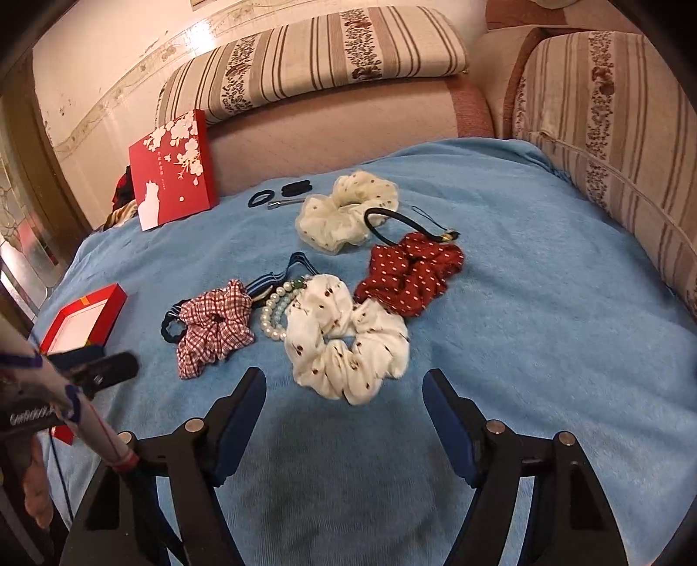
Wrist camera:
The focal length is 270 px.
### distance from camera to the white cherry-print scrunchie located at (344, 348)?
0.164 m

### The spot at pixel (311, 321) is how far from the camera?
0.156 m

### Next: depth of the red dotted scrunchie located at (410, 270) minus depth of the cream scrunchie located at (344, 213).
-0.075 m

